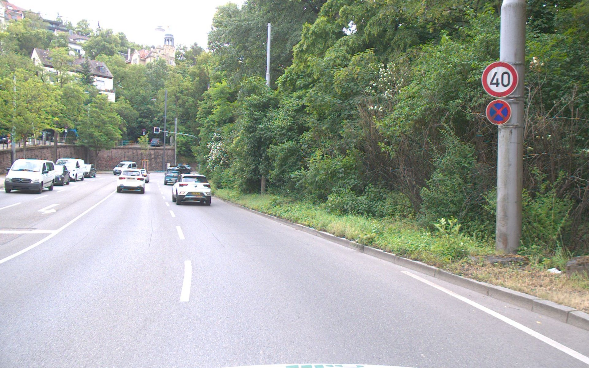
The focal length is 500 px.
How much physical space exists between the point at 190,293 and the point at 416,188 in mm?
7123

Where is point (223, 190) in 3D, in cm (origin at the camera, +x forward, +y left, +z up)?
(3579, 549, -67)

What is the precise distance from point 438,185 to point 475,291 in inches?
174

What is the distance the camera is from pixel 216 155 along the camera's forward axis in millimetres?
41024

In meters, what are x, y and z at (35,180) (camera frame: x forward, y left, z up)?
(28.90, 15.37, 0.02)

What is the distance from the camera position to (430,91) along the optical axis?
1237 cm

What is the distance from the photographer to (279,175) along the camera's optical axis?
2137 cm

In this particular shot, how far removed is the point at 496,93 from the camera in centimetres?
840

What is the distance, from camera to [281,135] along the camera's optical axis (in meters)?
22.9

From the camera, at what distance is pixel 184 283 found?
291 inches

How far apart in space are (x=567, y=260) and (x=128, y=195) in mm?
28603

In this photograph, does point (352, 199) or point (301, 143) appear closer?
point (352, 199)

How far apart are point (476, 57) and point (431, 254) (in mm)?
5295

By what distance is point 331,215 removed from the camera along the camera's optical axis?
598 inches

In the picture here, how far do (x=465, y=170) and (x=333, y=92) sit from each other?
9362 mm

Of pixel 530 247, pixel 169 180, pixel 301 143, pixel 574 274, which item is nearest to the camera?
pixel 574 274

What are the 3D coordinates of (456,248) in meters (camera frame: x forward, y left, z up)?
(8.23, -2.61, -1.06)

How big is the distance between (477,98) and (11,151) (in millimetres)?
50944

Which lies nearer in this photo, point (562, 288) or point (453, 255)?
point (562, 288)

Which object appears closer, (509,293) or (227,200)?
(509,293)

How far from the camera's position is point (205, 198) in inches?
982

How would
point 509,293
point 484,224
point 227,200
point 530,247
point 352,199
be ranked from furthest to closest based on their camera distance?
point 227,200 → point 352,199 → point 484,224 → point 530,247 → point 509,293

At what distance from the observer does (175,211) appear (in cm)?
2108
